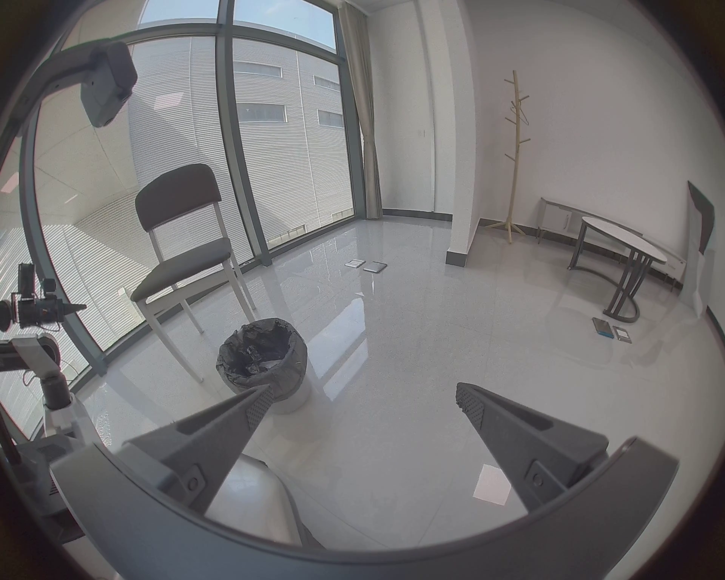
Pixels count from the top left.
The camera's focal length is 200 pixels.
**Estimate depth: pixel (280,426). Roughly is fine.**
500mm

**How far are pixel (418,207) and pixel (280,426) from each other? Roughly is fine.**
2601mm

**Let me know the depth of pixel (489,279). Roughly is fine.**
1070mm

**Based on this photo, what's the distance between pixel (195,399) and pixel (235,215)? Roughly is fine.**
1337mm

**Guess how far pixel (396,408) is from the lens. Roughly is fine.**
536mm

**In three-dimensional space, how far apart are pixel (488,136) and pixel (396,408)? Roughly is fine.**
2496mm

